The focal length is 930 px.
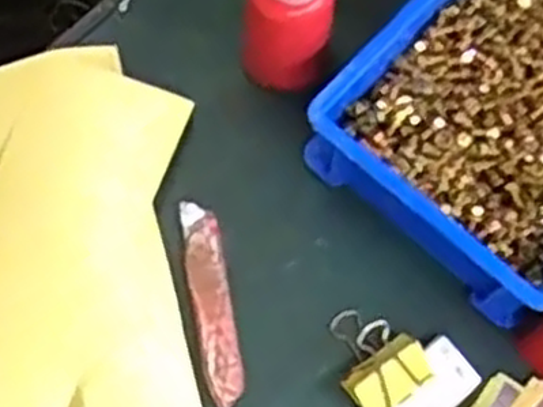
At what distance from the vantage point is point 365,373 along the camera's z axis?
1.494ft

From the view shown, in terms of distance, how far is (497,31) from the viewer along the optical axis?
0.484m

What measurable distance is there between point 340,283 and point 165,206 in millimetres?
100

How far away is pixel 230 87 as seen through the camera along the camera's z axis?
0.529 metres

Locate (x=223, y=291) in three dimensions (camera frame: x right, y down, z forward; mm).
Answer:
(-24, 45, 477)

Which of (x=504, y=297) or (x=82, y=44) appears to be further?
(x=82, y=44)

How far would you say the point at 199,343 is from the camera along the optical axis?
467 millimetres

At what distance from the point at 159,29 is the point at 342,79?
0.440ft

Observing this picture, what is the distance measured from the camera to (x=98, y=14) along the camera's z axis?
52.3 cm

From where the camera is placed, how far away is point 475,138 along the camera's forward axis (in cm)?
47.0

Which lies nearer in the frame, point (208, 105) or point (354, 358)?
point (354, 358)

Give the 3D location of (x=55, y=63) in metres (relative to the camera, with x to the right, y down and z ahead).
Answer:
(-0.117, -0.076, 0.500)

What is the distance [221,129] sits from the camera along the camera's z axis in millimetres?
515

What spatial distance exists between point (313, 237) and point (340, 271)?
0.023 m

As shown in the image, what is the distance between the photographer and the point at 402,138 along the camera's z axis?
0.466 metres

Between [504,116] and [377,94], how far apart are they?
0.065m

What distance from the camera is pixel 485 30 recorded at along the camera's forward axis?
484 millimetres

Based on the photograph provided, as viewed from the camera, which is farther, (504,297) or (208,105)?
(208,105)

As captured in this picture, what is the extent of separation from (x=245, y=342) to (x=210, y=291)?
31 mm

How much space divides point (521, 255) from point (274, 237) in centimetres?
12.5

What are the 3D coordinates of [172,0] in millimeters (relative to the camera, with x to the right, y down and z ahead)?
(-57, -117, 535)
